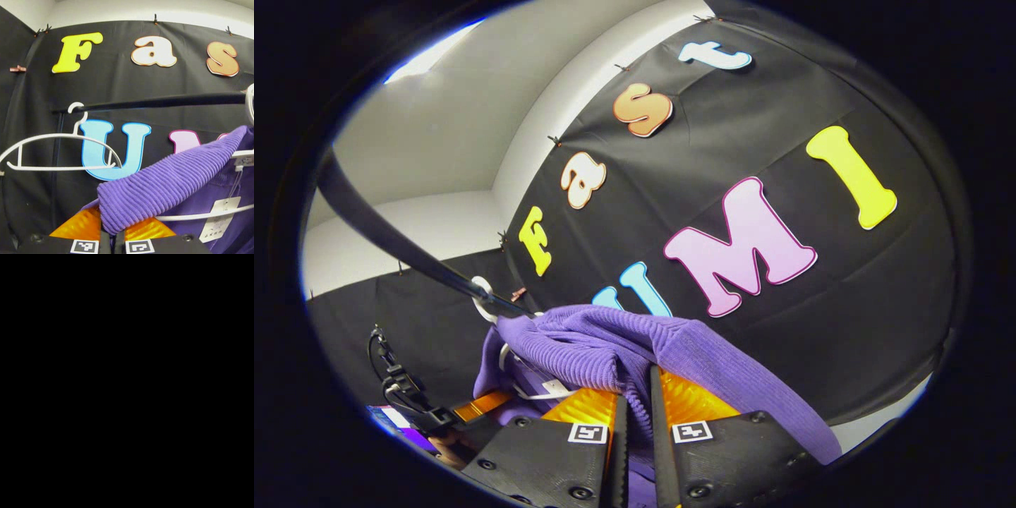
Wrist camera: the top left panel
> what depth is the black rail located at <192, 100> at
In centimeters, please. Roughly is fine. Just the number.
21
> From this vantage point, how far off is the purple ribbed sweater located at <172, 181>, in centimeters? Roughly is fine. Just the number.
11
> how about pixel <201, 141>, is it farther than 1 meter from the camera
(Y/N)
N.
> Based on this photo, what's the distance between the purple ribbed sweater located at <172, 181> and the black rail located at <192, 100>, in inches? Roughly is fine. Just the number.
6
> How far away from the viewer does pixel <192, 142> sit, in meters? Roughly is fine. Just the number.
0.65
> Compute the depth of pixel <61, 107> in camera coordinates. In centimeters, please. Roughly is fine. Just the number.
79
